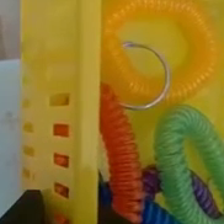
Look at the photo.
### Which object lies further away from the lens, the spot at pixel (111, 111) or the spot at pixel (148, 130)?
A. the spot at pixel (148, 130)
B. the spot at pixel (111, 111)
A. the spot at pixel (148, 130)

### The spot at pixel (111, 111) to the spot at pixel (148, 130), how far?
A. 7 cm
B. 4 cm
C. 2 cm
B. 4 cm

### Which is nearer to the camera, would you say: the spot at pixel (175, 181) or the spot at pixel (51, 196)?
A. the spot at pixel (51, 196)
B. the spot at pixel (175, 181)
A. the spot at pixel (51, 196)

